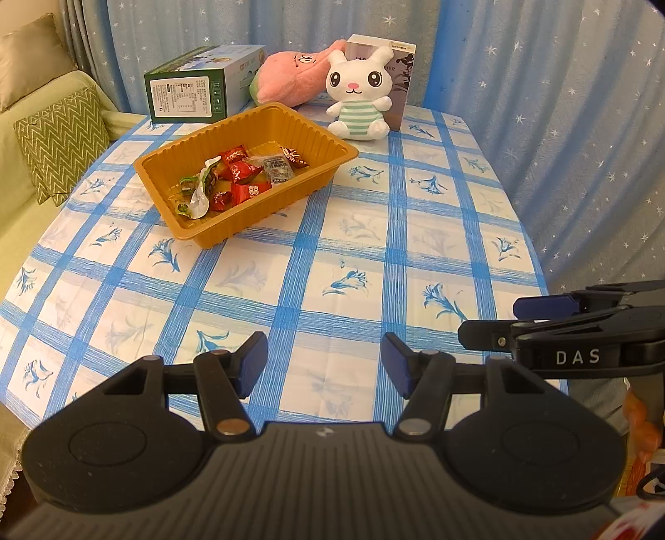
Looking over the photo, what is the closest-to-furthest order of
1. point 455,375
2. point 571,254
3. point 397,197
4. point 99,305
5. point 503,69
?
point 455,375
point 99,305
point 397,197
point 503,69
point 571,254

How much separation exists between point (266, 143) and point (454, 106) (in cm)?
54.4

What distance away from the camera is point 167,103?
1.818 ft

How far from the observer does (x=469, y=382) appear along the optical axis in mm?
83

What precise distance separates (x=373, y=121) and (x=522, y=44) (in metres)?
0.46

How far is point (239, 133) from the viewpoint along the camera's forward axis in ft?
1.58

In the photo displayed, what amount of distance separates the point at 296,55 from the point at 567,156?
2.432 feet

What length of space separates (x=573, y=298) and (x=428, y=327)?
17.8 cm

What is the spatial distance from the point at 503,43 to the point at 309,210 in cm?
65.7

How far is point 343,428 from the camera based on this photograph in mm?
60

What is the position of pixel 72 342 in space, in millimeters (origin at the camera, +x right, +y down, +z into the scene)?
(-307, 97, 275)

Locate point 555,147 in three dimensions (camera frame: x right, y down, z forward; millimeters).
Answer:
(603, -301, 599)

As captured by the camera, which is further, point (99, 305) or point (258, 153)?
point (258, 153)

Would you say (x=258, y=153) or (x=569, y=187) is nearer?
(x=258, y=153)

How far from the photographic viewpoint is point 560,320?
11.8cm

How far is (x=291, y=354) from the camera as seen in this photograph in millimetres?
304

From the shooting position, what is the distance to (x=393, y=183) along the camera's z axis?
0.49 metres

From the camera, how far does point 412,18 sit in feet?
1.78

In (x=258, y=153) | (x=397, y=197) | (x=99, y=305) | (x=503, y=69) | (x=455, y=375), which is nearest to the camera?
(x=455, y=375)

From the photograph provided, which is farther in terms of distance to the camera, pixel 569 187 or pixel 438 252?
pixel 569 187

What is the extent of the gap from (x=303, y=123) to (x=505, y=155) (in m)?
0.61

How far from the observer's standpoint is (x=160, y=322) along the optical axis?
1.020 ft

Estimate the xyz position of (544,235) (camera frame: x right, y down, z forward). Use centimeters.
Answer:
(74.0, -9.2, 85.1)
